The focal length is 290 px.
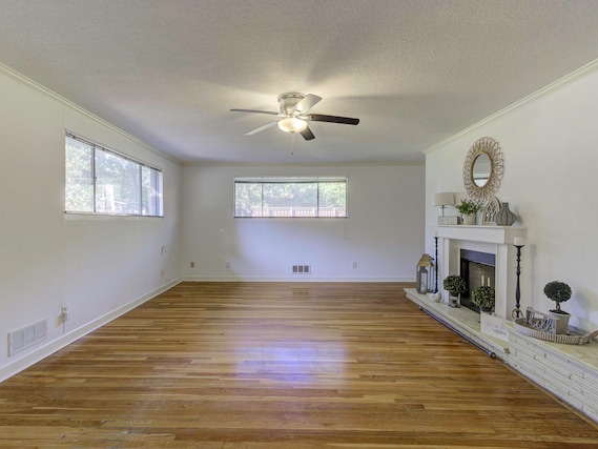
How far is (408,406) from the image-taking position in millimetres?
1999

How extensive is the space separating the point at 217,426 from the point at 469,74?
10.0 feet

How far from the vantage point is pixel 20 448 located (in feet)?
4.99

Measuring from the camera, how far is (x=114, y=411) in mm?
1843

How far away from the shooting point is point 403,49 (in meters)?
1.95

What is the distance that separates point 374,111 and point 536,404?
275 cm

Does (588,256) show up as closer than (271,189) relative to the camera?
Yes

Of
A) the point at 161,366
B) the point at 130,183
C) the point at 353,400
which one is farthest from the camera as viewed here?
the point at 130,183

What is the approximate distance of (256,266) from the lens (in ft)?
19.4

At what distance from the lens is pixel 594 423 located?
1.89 m

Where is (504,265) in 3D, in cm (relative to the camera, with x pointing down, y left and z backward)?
(40, -201, -294)

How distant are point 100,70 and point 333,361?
3045 mm

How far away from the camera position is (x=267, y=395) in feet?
6.77

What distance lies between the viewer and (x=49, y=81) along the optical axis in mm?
2315

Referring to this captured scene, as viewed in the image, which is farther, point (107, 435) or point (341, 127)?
point (341, 127)

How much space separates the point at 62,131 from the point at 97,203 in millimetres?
870

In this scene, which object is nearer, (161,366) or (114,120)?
(161,366)

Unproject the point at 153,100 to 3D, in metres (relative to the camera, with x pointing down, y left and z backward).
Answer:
(-1.17, 1.38, -2.66)

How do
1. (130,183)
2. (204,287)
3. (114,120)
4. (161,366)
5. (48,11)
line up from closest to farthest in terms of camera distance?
(48,11) < (161,366) < (114,120) < (130,183) < (204,287)

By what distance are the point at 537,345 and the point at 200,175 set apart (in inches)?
220

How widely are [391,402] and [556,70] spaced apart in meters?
2.73

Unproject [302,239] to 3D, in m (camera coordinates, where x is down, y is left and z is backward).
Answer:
(0.30, -0.05, -5.90)

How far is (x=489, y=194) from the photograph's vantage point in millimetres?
3353
